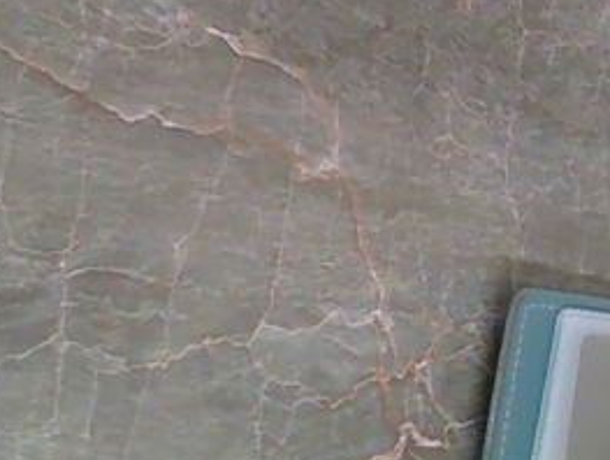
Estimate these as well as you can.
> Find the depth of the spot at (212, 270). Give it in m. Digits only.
0.195
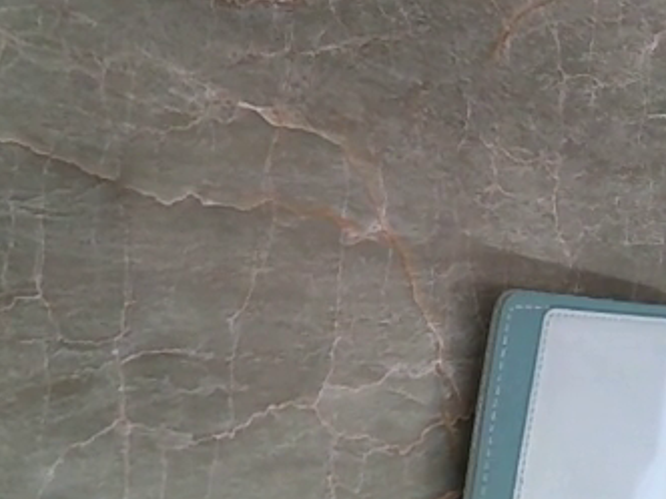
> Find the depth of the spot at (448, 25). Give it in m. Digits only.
0.183
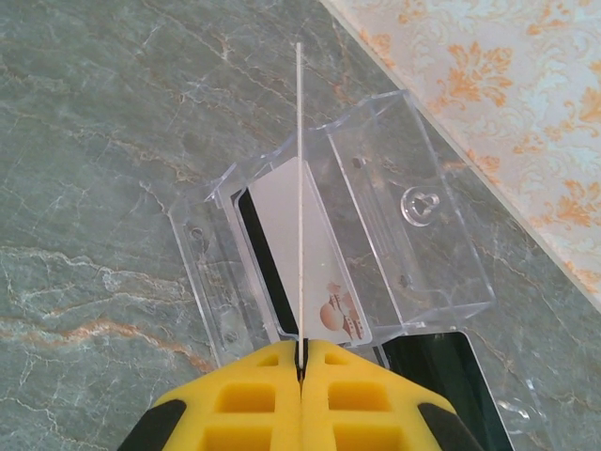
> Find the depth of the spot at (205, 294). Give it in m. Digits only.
0.207
